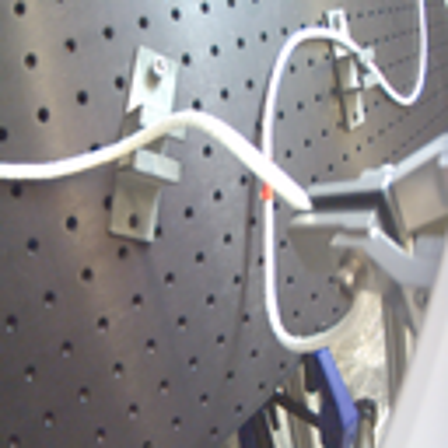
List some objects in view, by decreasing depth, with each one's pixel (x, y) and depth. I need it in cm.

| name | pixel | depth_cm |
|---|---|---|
| silver metal bracket | [351, 78] | 33.9 |
| blue plastic part | [337, 421] | 29.7 |
| silver metal bracket | [141, 176] | 20.8 |

